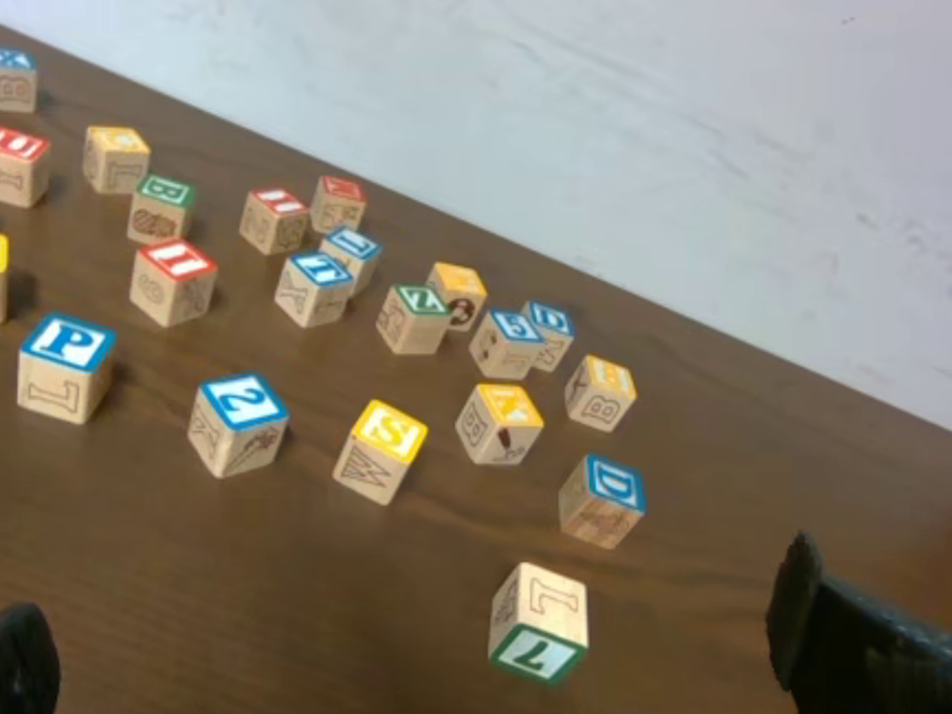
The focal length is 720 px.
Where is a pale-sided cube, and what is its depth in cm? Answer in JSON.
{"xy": [240, 414], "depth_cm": 29.7}
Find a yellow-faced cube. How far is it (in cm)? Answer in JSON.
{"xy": [388, 436], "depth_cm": 31.9}
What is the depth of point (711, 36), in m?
0.500
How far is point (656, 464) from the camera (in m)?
0.437
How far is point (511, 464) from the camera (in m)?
0.386
